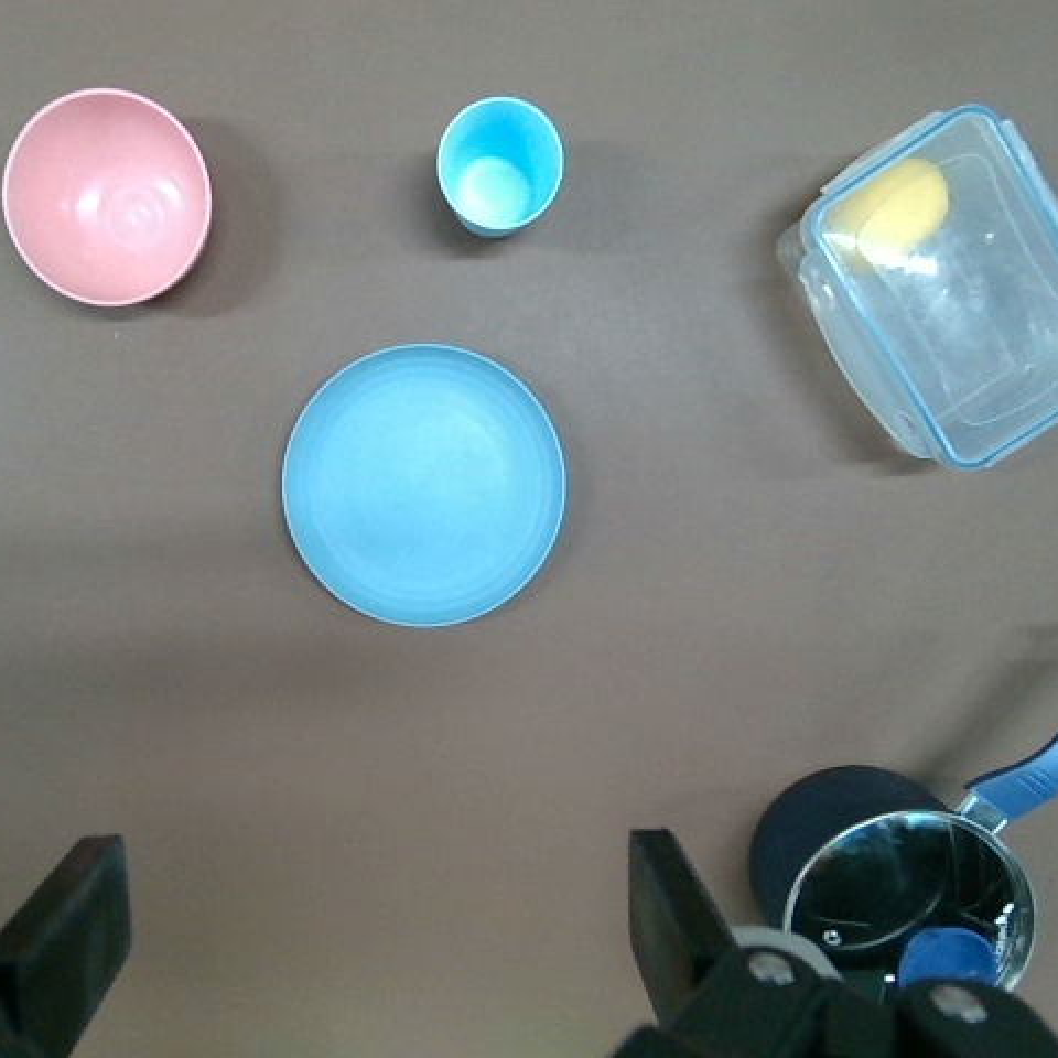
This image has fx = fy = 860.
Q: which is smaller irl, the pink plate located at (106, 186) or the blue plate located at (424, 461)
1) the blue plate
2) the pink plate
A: 2)
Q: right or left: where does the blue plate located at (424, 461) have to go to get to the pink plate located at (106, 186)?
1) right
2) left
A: 2)
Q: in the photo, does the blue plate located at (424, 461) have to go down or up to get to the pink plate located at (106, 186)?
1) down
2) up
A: 2)
